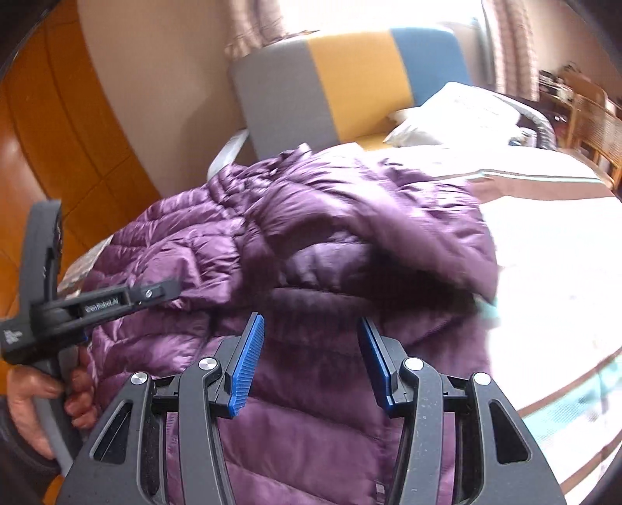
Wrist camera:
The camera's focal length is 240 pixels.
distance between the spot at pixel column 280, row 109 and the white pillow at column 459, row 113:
693 mm
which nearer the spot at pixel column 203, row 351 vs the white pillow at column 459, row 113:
The spot at pixel column 203, row 351
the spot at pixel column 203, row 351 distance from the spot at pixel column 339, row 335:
107 mm
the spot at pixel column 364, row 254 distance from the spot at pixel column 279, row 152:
924 mm
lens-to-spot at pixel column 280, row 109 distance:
863 mm
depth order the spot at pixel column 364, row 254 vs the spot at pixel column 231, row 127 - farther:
The spot at pixel column 231, row 127
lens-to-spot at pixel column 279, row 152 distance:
971 mm
